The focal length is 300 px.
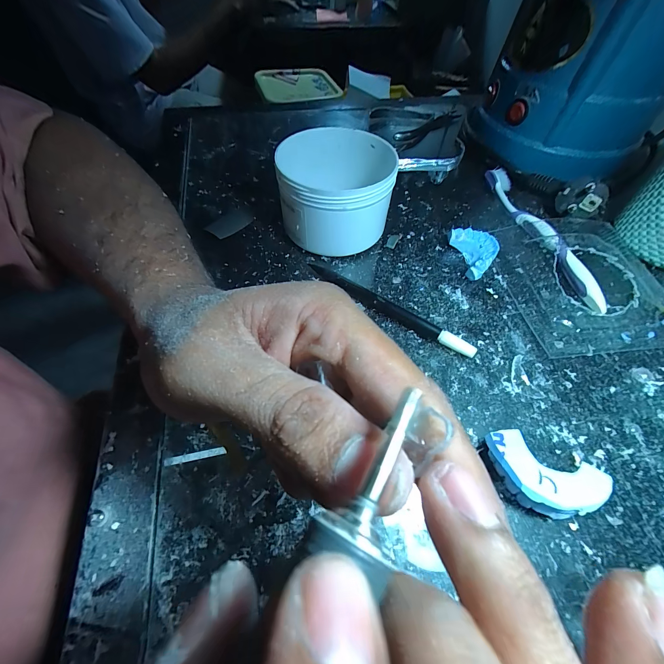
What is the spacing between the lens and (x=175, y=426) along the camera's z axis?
0.174 m

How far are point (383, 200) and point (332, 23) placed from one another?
0.733 meters

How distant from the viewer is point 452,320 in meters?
0.221

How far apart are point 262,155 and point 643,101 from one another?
0.359 metres

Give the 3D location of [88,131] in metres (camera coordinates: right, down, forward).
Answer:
(-0.177, -0.145, 0.217)

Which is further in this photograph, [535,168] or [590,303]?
[535,168]

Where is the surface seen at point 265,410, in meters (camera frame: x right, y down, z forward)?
(-0.016, 0.020, 0.075)

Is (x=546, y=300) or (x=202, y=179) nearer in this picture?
(x=546, y=300)

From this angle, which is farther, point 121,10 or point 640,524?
point 121,10

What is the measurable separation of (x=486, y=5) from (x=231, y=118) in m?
0.680

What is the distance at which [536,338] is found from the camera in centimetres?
21.4

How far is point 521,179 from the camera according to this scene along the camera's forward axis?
0.313 m

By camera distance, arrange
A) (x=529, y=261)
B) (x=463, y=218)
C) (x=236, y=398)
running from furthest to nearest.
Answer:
(x=463, y=218) > (x=529, y=261) > (x=236, y=398)

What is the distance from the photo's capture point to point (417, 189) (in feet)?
1.017

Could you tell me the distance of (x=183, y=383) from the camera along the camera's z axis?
82 mm

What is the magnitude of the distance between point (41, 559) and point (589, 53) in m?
0.532

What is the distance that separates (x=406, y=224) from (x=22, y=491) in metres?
0.337

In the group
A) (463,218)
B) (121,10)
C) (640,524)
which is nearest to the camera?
(640,524)

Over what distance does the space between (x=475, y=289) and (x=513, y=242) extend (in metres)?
0.065

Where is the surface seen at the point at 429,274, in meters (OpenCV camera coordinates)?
(0.080, -0.047, 0.245)

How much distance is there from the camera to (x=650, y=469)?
0.552ft

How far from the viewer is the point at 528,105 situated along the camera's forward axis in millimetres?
291

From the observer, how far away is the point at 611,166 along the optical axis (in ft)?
1.007
